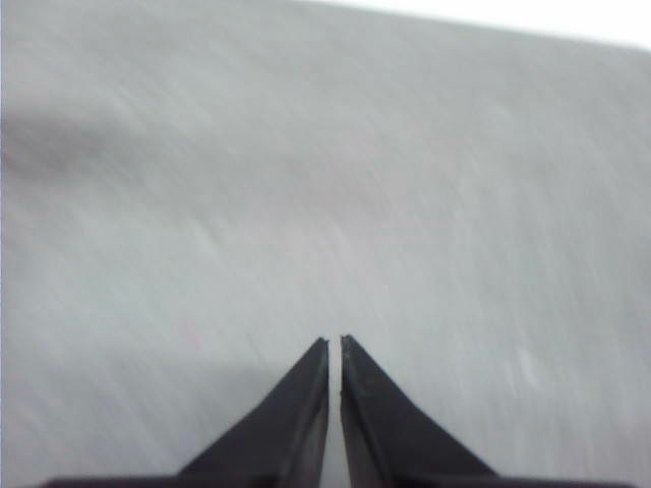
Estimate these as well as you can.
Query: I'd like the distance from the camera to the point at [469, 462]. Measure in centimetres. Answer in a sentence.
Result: It's about 7.0cm away.
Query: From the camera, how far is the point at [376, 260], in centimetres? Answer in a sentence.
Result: The depth is 31.5cm.
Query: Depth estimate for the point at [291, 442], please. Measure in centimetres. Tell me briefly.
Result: Approximately 7.5cm.
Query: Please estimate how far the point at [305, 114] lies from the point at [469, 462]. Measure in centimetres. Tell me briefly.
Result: Roughly 39.1cm in a straight line.
